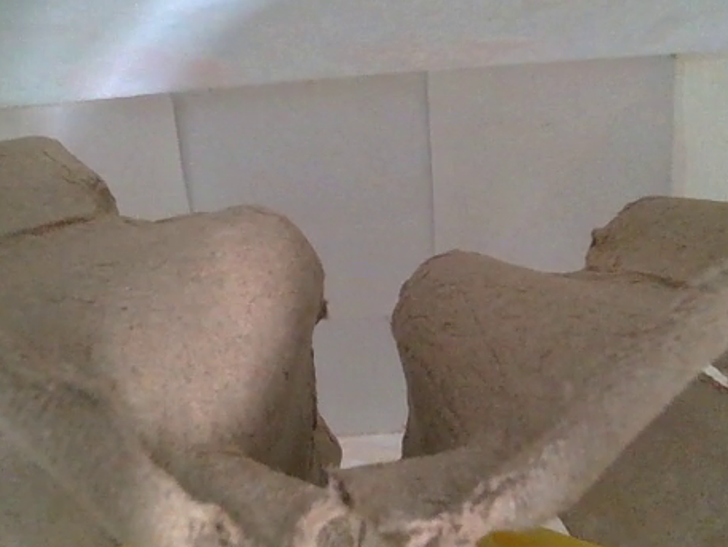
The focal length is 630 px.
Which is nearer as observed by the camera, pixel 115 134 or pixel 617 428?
pixel 617 428

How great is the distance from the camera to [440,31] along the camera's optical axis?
172mm

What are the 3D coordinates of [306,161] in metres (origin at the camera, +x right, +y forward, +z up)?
(-0.016, 0.180, 0.032)

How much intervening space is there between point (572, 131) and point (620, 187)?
0.02m

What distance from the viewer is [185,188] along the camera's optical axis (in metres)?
0.18

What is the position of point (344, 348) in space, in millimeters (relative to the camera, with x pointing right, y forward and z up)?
(-6, 192, -23)

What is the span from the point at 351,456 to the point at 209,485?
14.5 centimetres

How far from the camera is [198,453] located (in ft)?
0.21

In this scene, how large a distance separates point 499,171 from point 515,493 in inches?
5.23

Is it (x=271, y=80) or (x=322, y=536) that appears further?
(x=271, y=80)

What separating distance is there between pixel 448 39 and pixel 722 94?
3.08 inches

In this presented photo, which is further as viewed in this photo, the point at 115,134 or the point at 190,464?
the point at 115,134

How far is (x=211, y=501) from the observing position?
2.31 inches

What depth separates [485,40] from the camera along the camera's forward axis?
0.17 meters

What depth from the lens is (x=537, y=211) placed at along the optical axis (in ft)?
0.60

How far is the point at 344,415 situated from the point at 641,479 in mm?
97

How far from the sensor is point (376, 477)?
6.2 cm

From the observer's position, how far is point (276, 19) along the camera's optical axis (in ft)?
0.56

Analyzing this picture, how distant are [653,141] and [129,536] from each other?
0.563 feet

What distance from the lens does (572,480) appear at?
0.06 meters

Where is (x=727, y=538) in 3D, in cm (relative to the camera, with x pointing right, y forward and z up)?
(6.7, 11.3, -4.9)
